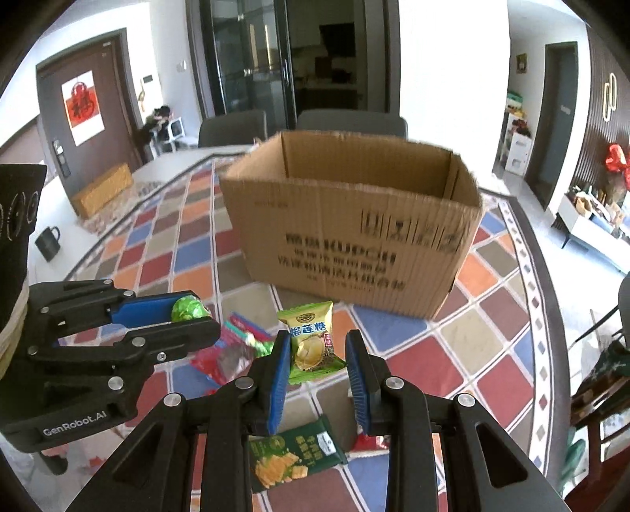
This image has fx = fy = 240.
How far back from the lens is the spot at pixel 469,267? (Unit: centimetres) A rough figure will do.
30 cm
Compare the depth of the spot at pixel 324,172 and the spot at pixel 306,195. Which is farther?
the spot at pixel 324,172
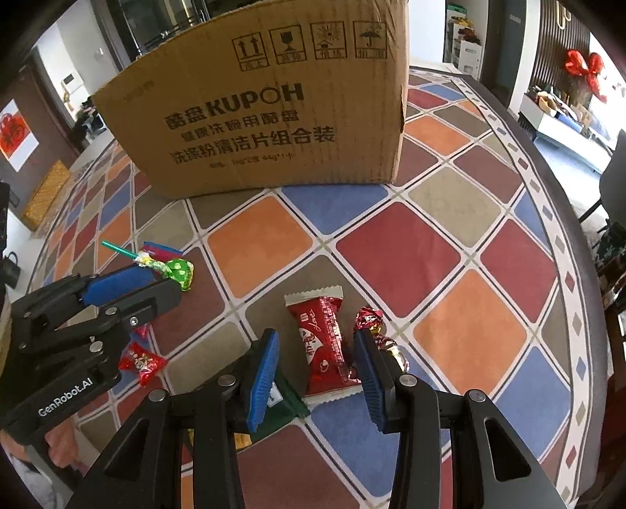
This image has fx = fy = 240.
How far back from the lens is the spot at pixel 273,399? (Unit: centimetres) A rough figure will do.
11 cm
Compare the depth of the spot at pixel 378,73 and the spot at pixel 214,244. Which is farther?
the spot at pixel 214,244
